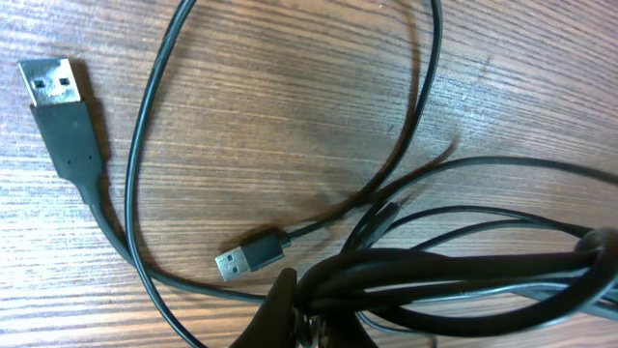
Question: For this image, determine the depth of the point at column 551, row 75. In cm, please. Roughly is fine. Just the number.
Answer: 17

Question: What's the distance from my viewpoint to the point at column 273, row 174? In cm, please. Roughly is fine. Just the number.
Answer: 14

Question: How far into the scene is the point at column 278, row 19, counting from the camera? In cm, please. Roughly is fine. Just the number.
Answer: 11

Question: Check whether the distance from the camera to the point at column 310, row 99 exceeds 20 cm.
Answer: No

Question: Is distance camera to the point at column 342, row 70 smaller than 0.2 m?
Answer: Yes

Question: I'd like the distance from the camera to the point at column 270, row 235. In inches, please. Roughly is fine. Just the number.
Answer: 6

